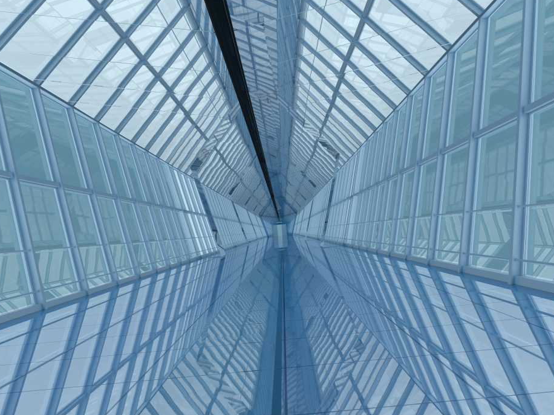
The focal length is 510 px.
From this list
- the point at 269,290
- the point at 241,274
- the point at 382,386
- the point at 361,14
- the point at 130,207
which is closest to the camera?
the point at 382,386

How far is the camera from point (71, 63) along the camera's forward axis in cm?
906

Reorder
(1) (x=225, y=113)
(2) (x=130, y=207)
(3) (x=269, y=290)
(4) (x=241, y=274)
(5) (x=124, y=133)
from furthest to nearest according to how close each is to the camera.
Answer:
(2) (x=130, y=207) → (5) (x=124, y=133) → (4) (x=241, y=274) → (1) (x=225, y=113) → (3) (x=269, y=290)

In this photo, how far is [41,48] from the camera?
328 inches

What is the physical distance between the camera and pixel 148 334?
583 centimetres

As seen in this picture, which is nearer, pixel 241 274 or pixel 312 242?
pixel 241 274

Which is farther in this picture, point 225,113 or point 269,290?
point 225,113

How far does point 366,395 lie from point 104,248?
11.0 meters

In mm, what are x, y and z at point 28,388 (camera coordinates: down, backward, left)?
(1201, -4060, 1731)

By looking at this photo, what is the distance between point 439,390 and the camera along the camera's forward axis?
3180 millimetres

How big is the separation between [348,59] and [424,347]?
6.65 metres

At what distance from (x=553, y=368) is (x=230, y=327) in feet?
10.6

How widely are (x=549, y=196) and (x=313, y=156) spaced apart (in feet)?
53.7

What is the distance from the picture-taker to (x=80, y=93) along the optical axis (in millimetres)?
11597

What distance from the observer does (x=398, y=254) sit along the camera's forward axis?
1408 centimetres

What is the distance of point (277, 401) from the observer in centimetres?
325

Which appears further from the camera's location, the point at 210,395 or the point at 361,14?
the point at 361,14

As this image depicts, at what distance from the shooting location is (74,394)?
3.78 metres

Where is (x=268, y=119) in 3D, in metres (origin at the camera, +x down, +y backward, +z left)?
(-2.20, -13.16, 0.21)

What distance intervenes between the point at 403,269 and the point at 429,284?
2.76 metres

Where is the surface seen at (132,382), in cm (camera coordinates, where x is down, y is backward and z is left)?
(113, -396, 98)

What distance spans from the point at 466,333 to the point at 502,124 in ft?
15.1

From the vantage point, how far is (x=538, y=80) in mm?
34810
